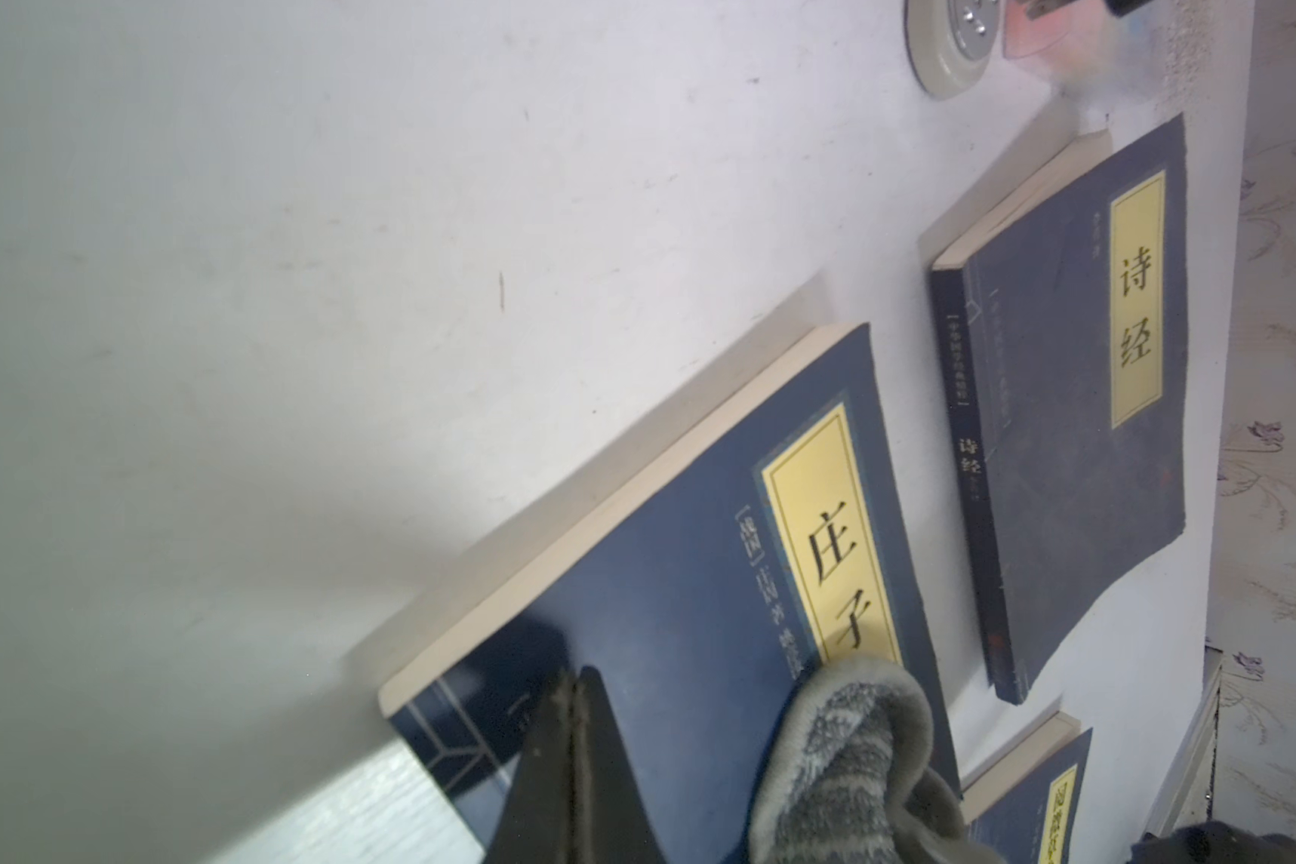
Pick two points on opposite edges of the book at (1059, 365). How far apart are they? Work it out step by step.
True span ≈ 18.4 cm
Endpoints: (1057, 156), (1062, 640)
Apparent span = √((1062 − 1057)² + (640 − 156)²) = 484 px
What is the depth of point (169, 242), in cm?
6.4
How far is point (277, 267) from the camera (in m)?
0.070
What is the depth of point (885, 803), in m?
0.150
